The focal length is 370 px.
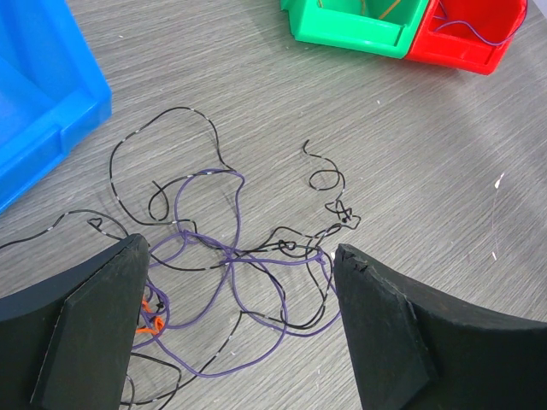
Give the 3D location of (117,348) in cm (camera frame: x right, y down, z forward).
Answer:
(-4.9, 4.5, 11.1)

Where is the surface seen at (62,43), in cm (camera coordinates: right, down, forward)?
(-11.2, -8.5, 18.7)

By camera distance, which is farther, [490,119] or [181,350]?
[490,119]

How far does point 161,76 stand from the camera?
30.0cm

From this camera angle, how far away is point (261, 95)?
332mm

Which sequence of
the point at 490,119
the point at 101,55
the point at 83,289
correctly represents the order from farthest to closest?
the point at 490,119
the point at 101,55
the point at 83,289

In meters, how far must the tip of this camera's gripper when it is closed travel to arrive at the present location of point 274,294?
0.146

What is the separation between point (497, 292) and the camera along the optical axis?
0.372 metres

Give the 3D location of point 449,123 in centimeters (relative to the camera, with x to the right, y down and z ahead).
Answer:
(19.1, -8.9, 41.6)

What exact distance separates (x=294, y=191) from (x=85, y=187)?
16.4 cm

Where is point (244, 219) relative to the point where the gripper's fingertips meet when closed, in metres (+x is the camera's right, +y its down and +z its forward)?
(-0.010, -0.008, 0.144)

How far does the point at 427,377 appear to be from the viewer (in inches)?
2.96

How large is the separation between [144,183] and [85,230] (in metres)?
0.053

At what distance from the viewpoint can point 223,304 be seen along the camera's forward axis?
0.878 ft

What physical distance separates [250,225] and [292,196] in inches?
1.85

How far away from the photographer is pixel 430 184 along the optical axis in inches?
14.94

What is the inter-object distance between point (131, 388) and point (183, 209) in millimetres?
125

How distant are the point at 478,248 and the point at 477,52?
0.205m

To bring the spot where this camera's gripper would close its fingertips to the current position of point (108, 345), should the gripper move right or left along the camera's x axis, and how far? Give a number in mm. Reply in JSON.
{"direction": "left", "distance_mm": 34}

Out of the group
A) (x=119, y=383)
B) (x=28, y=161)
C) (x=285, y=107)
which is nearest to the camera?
(x=119, y=383)

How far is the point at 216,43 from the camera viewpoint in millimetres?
330

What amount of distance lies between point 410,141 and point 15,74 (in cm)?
35.3

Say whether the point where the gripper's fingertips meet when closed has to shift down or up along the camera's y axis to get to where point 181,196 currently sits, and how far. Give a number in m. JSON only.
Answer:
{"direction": "up", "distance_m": 0.026}

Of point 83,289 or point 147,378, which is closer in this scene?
point 83,289

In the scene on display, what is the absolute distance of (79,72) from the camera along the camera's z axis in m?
0.200

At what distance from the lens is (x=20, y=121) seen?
0.808ft

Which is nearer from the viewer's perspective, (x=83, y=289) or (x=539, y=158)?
(x=83, y=289)
